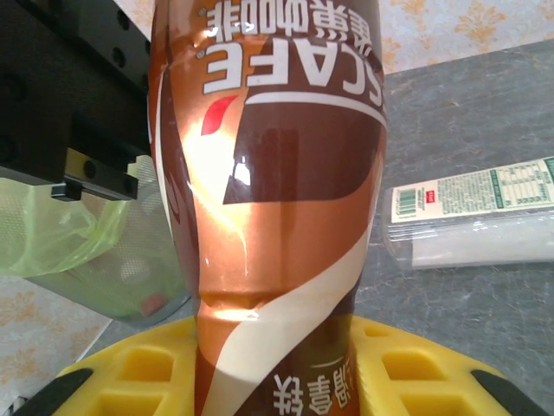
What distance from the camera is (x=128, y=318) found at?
0.439 metres

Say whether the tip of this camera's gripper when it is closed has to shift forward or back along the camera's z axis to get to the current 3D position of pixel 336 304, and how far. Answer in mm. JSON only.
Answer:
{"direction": "back", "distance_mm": 29}

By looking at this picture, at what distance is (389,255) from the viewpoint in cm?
31.7

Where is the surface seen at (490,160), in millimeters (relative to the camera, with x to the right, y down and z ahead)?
(203, -43, 324)

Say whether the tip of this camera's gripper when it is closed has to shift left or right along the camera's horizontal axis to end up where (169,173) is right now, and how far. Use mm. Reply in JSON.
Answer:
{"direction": "left", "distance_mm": 22}

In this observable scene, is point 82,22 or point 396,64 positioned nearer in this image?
point 82,22

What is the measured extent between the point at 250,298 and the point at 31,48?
83 mm

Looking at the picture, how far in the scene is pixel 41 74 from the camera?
8.6 cm

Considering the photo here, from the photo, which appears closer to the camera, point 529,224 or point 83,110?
point 83,110

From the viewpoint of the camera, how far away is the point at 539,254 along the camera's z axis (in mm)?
229

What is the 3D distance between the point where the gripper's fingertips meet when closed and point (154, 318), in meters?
0.405

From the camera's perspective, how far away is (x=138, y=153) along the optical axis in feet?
0.437

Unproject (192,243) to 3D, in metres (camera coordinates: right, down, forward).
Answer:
(-0.017, 0.007, 0.065)

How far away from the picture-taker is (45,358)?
21.35 inches

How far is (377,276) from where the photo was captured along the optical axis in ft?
1.018

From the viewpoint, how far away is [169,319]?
444 mm

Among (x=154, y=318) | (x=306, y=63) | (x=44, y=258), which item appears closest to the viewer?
(x=306, y=63)

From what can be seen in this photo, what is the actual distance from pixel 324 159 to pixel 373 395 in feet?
0.141

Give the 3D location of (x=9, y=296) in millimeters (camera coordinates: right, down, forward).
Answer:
(-408, 138, 503)

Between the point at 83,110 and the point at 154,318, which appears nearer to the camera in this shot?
the point at 83,110

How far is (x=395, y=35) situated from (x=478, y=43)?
11.5 cm

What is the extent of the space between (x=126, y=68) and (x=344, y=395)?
11.8cm

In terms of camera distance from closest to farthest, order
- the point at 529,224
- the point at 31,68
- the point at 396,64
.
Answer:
the point at 31,68 → the point at 529,224 → the point at 396,64

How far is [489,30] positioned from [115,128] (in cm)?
49.0

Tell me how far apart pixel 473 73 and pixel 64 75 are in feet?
1.542

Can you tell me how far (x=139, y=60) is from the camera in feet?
0.403

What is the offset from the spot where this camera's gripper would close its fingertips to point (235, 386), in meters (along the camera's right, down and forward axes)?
(-0.009, -0.002, -0.031)
